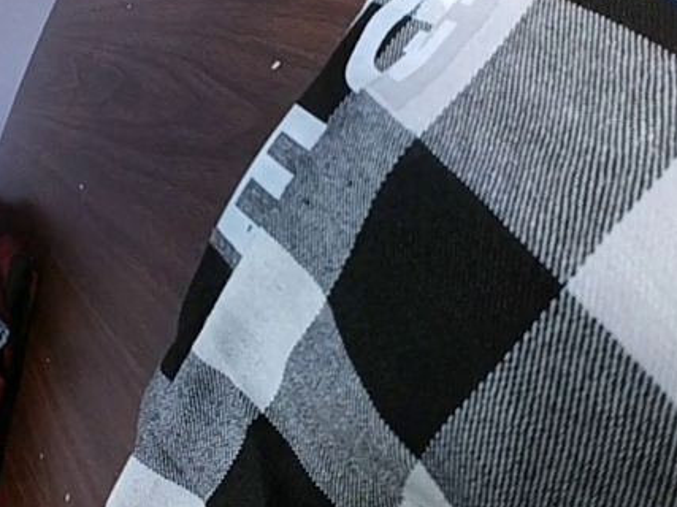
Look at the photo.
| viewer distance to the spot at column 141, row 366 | 17.8 centimetres |
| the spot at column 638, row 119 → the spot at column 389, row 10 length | 7.2 centimetres |
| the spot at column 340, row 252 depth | 9.9 centimetres |
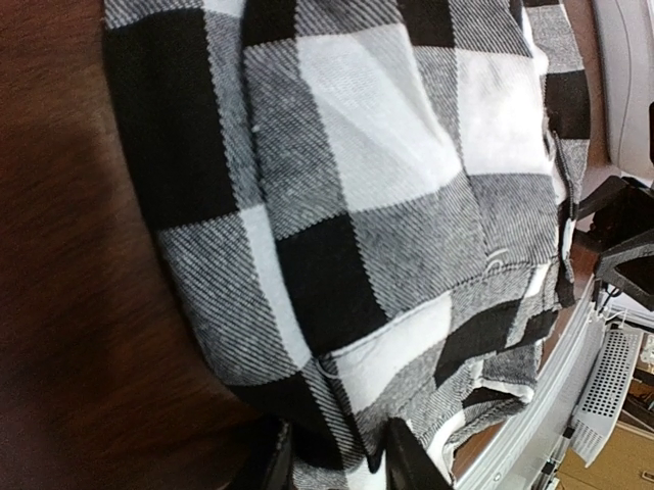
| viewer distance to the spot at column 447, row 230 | 8.6 centimetres |
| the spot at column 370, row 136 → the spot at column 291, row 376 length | 5.5 centimetres |
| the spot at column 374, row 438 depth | 9.2 centimetres |
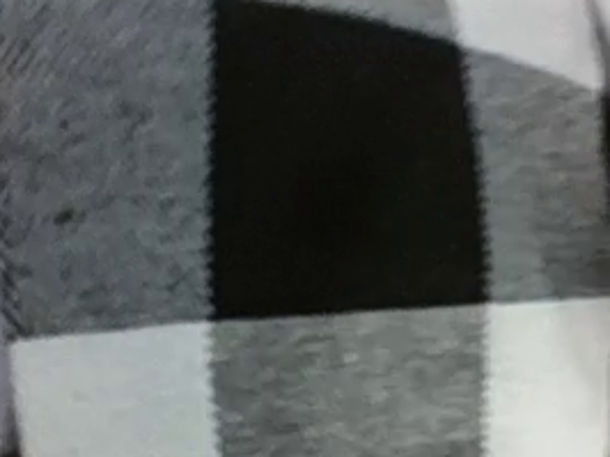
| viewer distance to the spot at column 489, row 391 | 10.1 centimetres |
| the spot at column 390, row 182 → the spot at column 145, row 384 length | 3.8 centimetres |
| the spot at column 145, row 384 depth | 7.6 centimetres |
